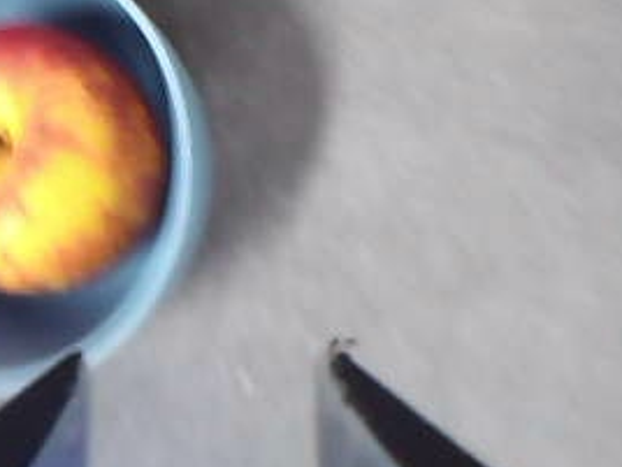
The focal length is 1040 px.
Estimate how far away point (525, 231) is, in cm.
28.5
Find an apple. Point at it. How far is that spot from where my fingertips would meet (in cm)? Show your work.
Where the fingertips would meet: at (209, 377), depth ≈ 13.4 cm
Apple: at (24, 142), depth ≈ 27.5 cm
Ahead = object depth - fingertip depth = 27.5 - 13.4 = 14.1 cm
Right of the fingertips ≈ -4.9 cm
Down from the fingertips ≈ -3.4 cm
Total distance = √(ahead² + right² + down²) = √(14.1² + (-4.9)² + (-3.4)²) = 15.3 cm
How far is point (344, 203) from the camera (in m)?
0.31
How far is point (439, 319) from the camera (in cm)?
29.3
